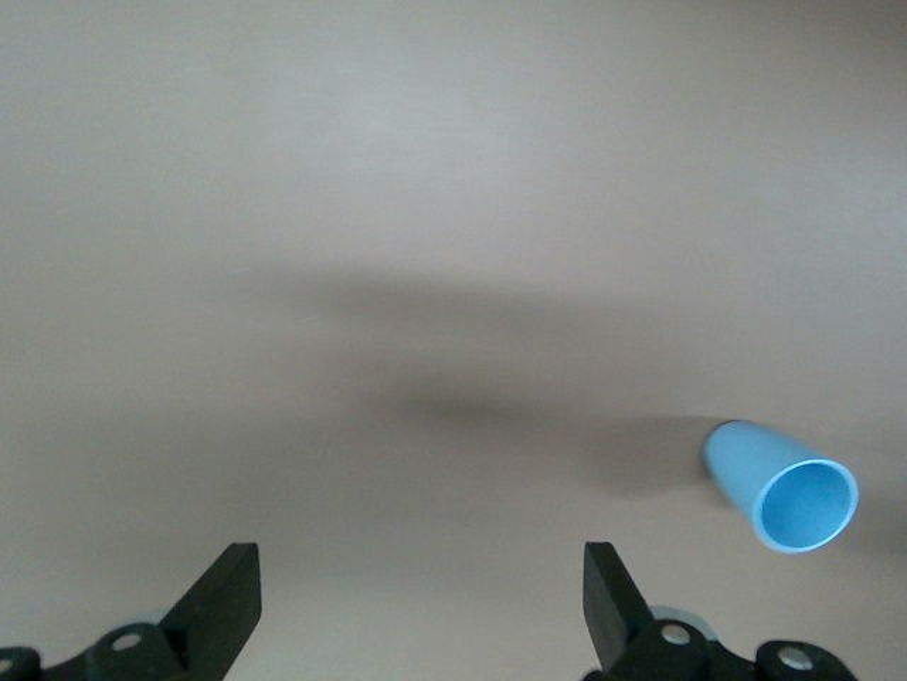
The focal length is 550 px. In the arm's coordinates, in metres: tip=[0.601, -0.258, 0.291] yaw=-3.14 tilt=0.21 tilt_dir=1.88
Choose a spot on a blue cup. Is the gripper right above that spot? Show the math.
Blue cup: pixel (798, 495)
Where the gripper would land: (421, 327)
Error right in the image ~ 0.285 m
Error up in the image ~ -0.127 m
Image right, in the arm's axes = (cos(yaw), sin(yaw)) = (cos(-3.14), sin(-3.14)) = (-1.000, -0.002)
Image up, in the arm's axes = (-sin(yaw), cos(yaw)) = (0.002, -1.000)
Move = error right * image right + error up * image up = 0.285 * (-1.000, -0.002) + (-0.127) * (0.002, -1.000) = (-0.285, 0.126) m
Target = tip + move = (0.601, -0.258) + (-0.285, 0.126) = (0.316, -0.132) m
Distance to move = sqrt((-0.285)**2 + 0.126**2) = 0.312 m
Lined up (within 0.02 m)? 0.312 >= 0.02, so no
